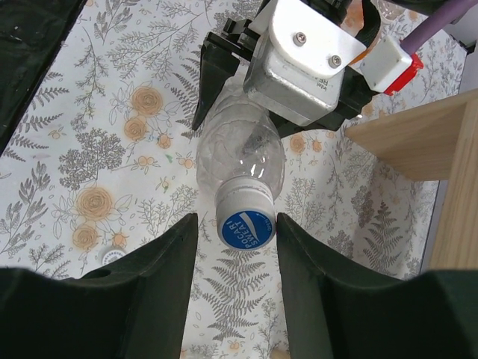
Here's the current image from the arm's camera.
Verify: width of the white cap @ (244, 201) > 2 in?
No
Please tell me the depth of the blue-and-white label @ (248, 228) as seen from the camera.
I'd estimate 14.5 cm.
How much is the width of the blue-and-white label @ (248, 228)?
Looks like 2.5 cm.
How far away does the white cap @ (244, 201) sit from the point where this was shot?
14.3 cm, roughly.
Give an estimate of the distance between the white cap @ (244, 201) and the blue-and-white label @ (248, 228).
I'd say 1.4 cm.
